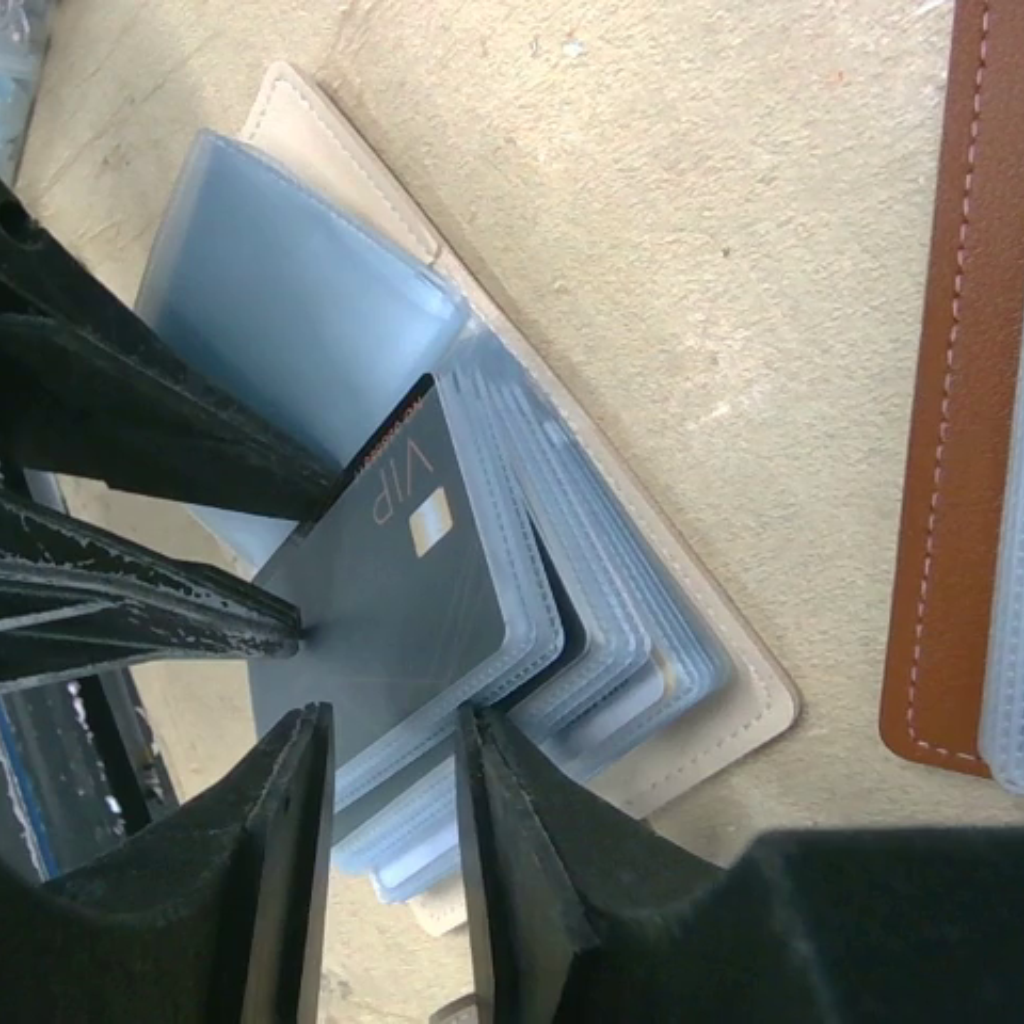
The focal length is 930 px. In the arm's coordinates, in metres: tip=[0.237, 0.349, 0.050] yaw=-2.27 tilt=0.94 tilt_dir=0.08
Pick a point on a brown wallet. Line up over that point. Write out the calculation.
Brown wallet: pixel (1003, 48)
Where the gripper would land: (438, 733)
Offset right in the picture ≈ 0.073 m
Offset up in the picture ≈ 0.094 m
Picture right, in the arm's axes = (cos(yaw), sin(yaw)) = (cos(-2.27), sin(-2.27)) = (-0.644, -0.765)
Picture up, in the arm's axes = (-sin(yaw), cos(yaw)) = (0.765, -0.644)
Move = offset right * picture right + offset up * picture up = 0.073 * (-0.644, -0.765) + 0.094 * (0.765, -0.644) = (0.025, -0.116) m
New position = tip + move = (0.237, 0.349) + (0.025, -0.116) = (0.262, 0.233) m
Length of the move = sqrt(0.025^2 + (-0.116)^2) = 0.119 m
Lined up already (within 0.02 m)? 0.119 >= 0.02, so no
